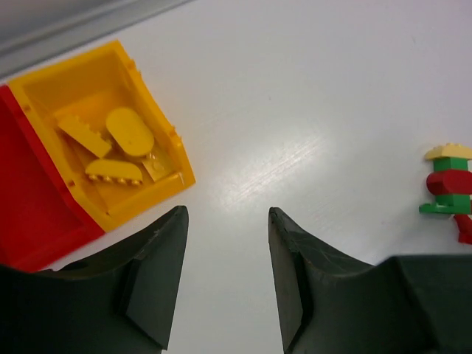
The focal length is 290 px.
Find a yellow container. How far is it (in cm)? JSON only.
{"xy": [99, 81], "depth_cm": 35.1}
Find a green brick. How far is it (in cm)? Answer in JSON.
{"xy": [443, 164], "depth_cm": 44.5}
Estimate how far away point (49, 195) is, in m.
0.345
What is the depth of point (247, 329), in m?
0.374
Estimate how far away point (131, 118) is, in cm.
33.5
